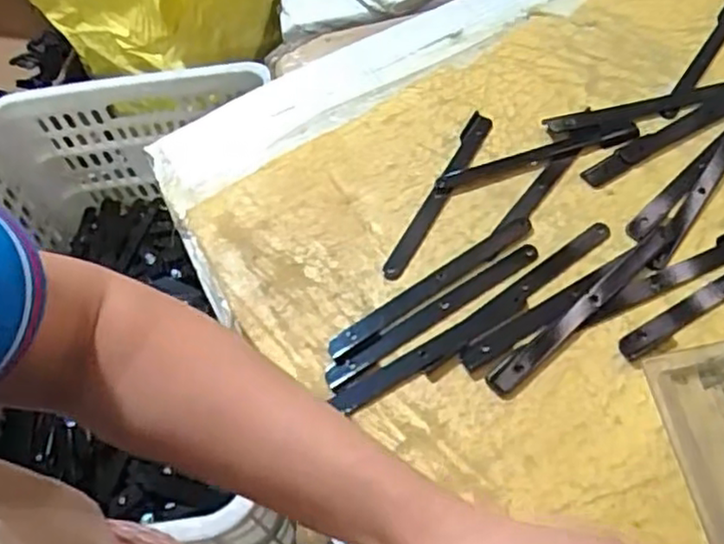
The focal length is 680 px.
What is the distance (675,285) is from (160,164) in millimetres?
554

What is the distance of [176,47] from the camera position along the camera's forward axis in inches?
44.19

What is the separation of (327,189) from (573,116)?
0.272 m

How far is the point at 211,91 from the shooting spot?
0.981m

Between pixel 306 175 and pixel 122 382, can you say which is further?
pixel 306 175

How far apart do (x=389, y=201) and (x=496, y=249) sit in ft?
0.399

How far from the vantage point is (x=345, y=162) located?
28.02 inches

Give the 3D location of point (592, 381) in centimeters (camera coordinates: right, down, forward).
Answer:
(18.7, 8.6, 54.6)

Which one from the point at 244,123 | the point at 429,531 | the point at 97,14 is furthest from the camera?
the point at 97,14

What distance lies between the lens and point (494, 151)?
68.5cm

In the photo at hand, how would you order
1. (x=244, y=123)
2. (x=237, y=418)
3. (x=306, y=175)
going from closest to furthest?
(x=237, y=418) < (x=306, y=175) < (x=244, y=123)

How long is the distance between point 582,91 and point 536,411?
370mm

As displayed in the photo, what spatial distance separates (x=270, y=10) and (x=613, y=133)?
0.668 meters

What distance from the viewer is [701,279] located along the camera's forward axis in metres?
0.575

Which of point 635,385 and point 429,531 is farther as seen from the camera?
point 635,385

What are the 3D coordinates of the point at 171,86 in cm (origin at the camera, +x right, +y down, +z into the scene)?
(-27.3, -27.0, 97.5)

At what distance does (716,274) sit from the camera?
22.57 inches

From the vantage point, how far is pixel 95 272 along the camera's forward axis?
0.377m

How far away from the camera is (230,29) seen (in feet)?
3.620

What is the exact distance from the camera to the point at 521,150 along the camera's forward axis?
0.687 meters

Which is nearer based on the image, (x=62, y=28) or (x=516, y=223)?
(x=516, y=223)

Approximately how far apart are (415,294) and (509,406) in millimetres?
129

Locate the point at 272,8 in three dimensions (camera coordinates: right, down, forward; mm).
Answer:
(-150, -445, 1106)
